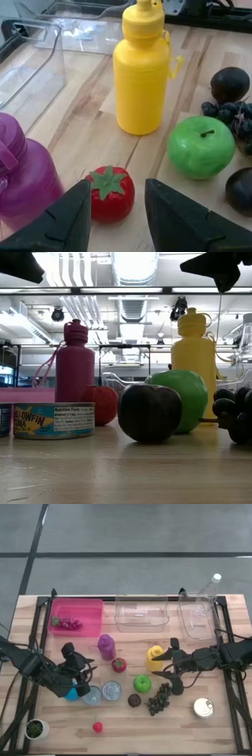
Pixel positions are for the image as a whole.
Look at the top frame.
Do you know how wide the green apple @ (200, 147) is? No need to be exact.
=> 8 centimeters
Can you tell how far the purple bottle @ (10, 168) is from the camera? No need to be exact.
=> 18 centimeters
